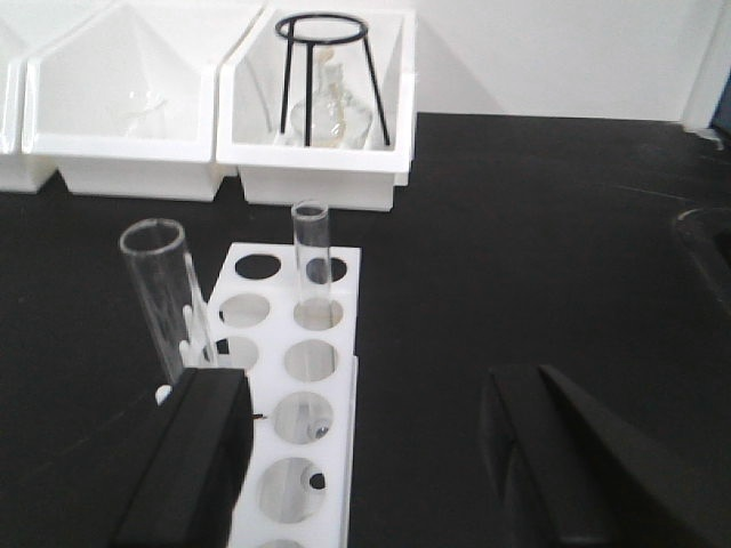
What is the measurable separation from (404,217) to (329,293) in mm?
238

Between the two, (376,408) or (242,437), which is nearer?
(242,437)

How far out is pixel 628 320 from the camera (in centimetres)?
39.7

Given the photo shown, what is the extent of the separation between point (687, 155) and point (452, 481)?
0.456m

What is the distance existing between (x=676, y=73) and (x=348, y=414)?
585 mm

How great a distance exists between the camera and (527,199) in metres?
0.516

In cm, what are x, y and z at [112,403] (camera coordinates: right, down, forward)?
(-14.8, 8.7, 33.5)

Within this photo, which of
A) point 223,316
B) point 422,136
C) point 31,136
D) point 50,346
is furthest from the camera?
point 422,136

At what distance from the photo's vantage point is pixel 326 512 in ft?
0.613

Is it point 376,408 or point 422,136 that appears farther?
point 422,136

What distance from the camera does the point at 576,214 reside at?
0.498 metres

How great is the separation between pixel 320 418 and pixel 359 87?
0.394m

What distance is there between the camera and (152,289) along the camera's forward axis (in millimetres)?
167

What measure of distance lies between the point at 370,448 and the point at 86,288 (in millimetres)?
242

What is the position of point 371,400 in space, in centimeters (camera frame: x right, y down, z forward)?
(0.4, 8.7, 34.0)

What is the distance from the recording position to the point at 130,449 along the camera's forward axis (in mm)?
84

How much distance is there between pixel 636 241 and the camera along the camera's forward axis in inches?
18.41

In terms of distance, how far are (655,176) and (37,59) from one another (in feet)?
1.829

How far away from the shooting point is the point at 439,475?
302mm

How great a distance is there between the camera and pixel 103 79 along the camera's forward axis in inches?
21.65

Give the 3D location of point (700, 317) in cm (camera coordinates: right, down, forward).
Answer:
(23.5, 4.4, 40.0)

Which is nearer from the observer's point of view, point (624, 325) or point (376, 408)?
point (376, 408)

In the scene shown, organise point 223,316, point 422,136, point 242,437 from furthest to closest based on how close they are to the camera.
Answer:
point 422,136, point 223,316, point 242,437
